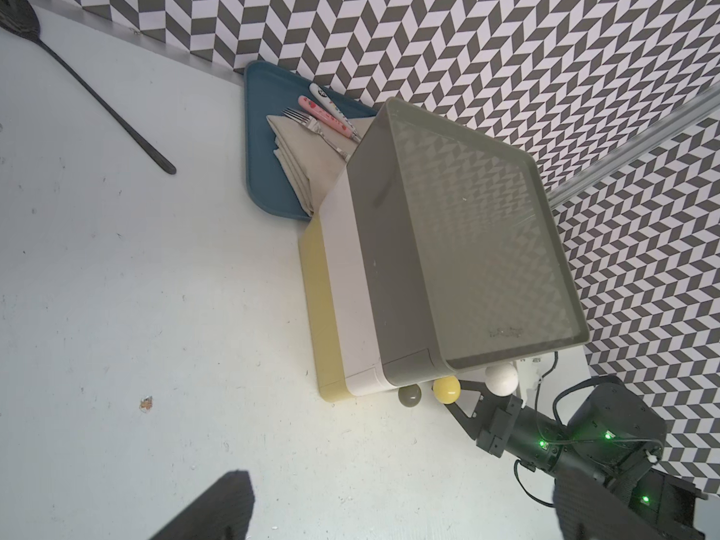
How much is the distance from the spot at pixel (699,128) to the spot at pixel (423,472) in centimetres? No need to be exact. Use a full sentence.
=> The spot at pixel (699,128) and the spot at pixel (423,472) sit about 83 centimeters from each other.
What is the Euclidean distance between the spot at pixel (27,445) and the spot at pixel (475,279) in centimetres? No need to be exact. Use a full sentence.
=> The spot at pixel (475,279) lies at a distance from the spot at pixel (27,445) of about 36 centimeters.
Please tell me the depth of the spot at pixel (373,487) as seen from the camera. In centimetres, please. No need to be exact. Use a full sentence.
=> The image puts the spot at pixel (373,487) at a depth of 36 centimeters.
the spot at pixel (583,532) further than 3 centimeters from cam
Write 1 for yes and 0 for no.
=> 1
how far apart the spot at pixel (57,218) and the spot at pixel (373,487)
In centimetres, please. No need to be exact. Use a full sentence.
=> Taking depth into account, the spot at pixel (57,218) and the spot at pixel (373,487) are 40 centimeters apart.
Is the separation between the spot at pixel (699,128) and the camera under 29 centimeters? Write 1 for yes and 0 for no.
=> 0
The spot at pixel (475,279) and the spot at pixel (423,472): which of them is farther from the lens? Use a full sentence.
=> Between the spot at pixel (475,279) and the spot at pixel (423,472), the more distant from the lens is the spot at pixel (423,472).
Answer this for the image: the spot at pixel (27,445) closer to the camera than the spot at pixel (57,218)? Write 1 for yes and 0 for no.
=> 1
